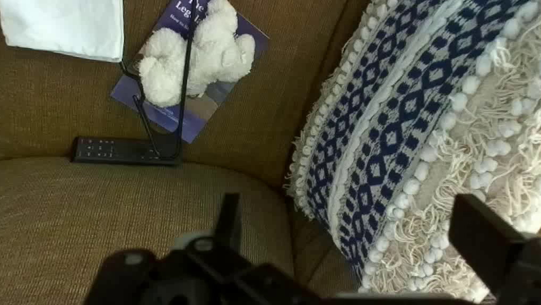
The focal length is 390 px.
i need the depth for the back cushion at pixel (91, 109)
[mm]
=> 643
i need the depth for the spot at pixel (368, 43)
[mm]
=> 595
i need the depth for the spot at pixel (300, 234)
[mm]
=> 714
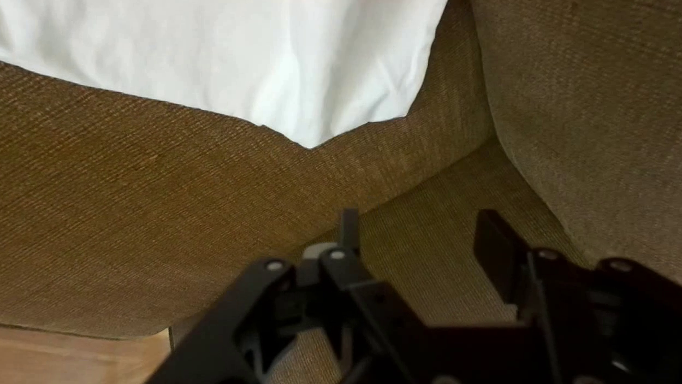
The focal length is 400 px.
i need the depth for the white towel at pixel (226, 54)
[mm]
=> 276
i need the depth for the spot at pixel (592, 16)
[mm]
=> 213
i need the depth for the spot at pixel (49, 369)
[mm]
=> 1472
